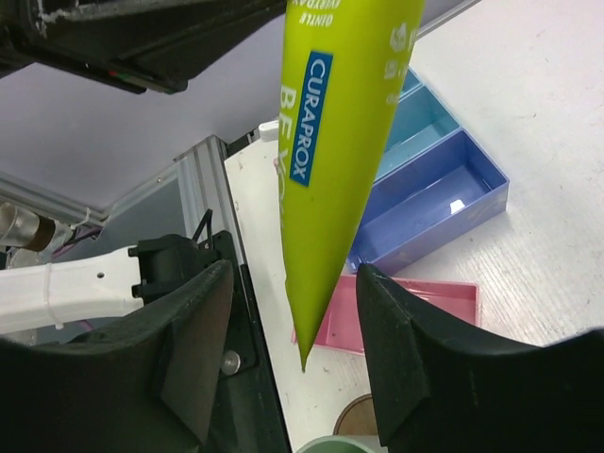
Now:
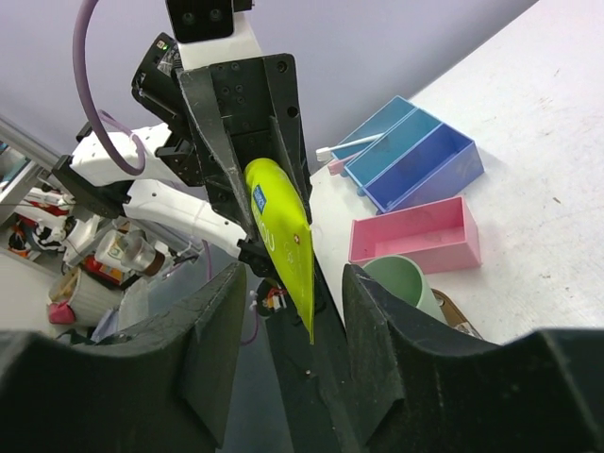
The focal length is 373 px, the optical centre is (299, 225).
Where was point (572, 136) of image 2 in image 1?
out of view
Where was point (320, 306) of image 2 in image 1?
[252, 361]
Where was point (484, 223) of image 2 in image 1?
[493, 300]
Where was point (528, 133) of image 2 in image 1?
[583, 160]
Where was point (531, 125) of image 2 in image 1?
[590, 147]
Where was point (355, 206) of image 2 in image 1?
hidden
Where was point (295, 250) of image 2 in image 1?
moved
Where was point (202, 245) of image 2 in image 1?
[106, 215]
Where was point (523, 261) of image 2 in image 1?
hidden
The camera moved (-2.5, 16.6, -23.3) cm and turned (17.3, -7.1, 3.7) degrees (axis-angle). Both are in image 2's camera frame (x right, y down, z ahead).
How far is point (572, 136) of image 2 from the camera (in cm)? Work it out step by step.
Match in image 1: out of view, so can't triangulate
Depth by eye ≈ 52.8 cm
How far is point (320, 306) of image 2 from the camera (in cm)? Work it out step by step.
Match in image 1: (252, 361)
Lens distortion: small
Corrected for the turn = (252, 361) rotated by (-17.3, 7.1, -3.7) degrees = (309, 510)
Shift in y = 510 - 306 = 204 px
Pixels from centre = 510 - 225 = 285 px
Depth = (focal length * move down - pixels from centre * move ahead) / shift = (373 * 16.6 - 285 * (-23.3)) / 204 = (6191.8 - (-6640.5)) / 204 = 12832.3 / 204 = 62.9 cm
